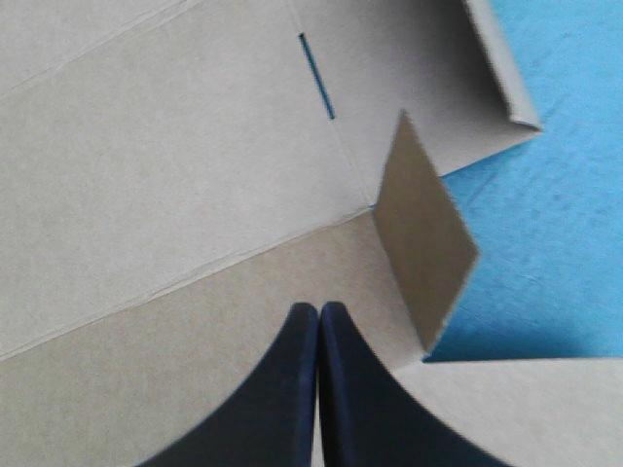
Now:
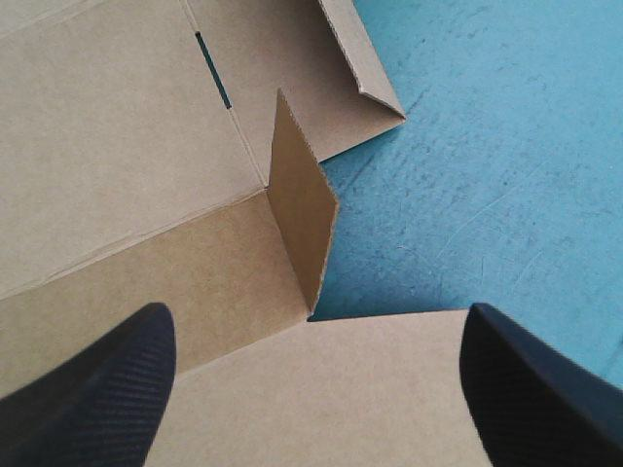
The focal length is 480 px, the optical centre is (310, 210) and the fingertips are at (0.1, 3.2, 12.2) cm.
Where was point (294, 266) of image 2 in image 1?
[406, 299]
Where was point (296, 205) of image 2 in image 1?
[414, 238]
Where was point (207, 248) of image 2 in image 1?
[309, 272]
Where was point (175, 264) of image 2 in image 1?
[276, 287]
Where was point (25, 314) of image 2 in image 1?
[131, 332]
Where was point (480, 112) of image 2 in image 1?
out of view
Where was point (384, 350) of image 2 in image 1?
[509, 396]
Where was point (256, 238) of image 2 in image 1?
[361, 264]
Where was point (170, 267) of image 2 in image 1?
[272, 290]
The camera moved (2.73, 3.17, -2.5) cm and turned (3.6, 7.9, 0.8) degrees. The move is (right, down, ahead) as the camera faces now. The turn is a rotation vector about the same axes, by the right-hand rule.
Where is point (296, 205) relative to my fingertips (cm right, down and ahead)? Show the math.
In image 1: (414, 238)
Lens distortion: small
With the camera's turn undone = (414, 238) rotated by (-3.6, -7.9, -0.8) degrees = (347, 267)
Shift in y = 267 - 205 = 62 px
Pixels from centre = 267 - 210 = 57 px
Depth = (focal length * move down - pixels from centre * move ahead) / shift = (480 * 3.17 - 57 * (-2.5)) / 62 = (1521.6 - (-142.5)) / 62 = 1664.1 / 62 = 26.8 cm
Right of the camera = (x - centre x) * depth / focal length = (296 - 310) * 26.8 / 480 = -0.8 cm
Down from the camera = (y - centre y) * depth / focal length = (205 - 210) * 26.8 / 480 = -0.3 cm
From the fingertips = (right, down, depth) - fingertips = (-0.8, -0.3, 26.8) - (0.1, 3.2, 12.2) = (-0.9, -3.5, 14.6) cm
Between the fingers? no
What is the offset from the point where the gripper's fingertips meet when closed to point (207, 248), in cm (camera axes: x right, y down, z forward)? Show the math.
In image 1: (309, 272)
Lens distortion: small
With the camera's turn undone = (309, 272) rotated by (-3.6, -7.9, -0.8) degrees = (243, 304)
Shift in y = 304 - 248 = 56 px
Pixels from centre = 304 - 210 = 94 px
Depth = (focal length * move down - pixels from centre * move ahead) / shift = (480 * 3.17 - 94 * (-2.5)) / 56 = (1521.6 - (-235)) / 56 = 1756.6 / 56 = 31.4 cm
Right of the camera = (x - centre x) * depth / focal length = (207 - 310) * 31.4 / 480 = -6.7 cm
Down from the camera = (y - centre y) * depth / focal length = (248 - 210) * 31.4 / 480 = 2.5 cm
From the fingertips = (right, down, depth) - fingertips = (-6.7, 2.5, 31.4) - (0.1, 3.2, 12.2) = (-6.8, -0.7, 19.2) cm
Between the fingers? no
